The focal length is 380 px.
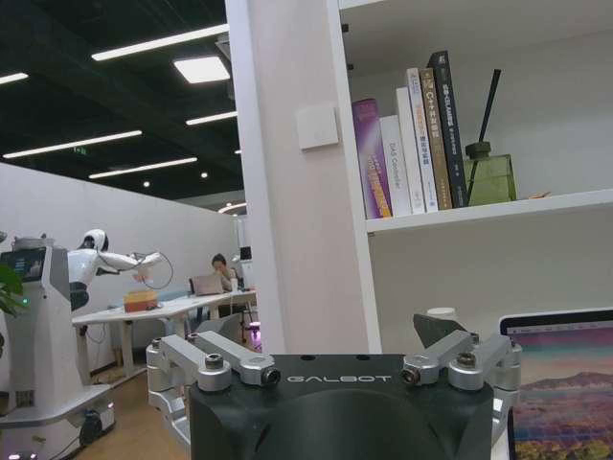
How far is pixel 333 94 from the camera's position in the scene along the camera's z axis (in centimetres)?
82.5

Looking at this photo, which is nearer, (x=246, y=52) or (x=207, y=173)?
(x=246, y=52)

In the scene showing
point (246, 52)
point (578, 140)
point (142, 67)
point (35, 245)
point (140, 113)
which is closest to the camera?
point (578, 140)

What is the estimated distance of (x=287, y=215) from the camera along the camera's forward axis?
0.835m

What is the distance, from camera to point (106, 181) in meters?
6.578

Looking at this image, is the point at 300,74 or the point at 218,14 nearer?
the point at 300,74

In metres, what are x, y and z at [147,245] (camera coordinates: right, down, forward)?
(-1.891, 0.122, 4.443)

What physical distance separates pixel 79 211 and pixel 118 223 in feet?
1.564

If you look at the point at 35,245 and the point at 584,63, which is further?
the point at 35,245

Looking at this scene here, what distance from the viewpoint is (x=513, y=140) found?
29.57 inches

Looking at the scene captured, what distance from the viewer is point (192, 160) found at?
640.6 cm

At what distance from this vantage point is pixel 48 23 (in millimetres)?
3758

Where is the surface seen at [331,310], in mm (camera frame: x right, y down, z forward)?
(53, 162, 811)

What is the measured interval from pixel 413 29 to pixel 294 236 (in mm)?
455

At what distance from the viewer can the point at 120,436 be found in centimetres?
237.7

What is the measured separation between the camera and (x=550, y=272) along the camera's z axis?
0.731m

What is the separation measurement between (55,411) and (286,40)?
93.48 inches

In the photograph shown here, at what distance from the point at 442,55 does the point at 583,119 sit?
1.162 ft

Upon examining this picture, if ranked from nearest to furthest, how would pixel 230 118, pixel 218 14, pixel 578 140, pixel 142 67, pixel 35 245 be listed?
1. pixel 578 140
2. pixel 35 245
3. pixel 218 14
4. pixel 142 67
5. pixel 230 118

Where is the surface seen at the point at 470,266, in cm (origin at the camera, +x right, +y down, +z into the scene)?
(32.9, 6.3, 75.6)

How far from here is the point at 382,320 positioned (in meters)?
0.782

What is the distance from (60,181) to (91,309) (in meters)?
1.244

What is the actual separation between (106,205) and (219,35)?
7.477 ft
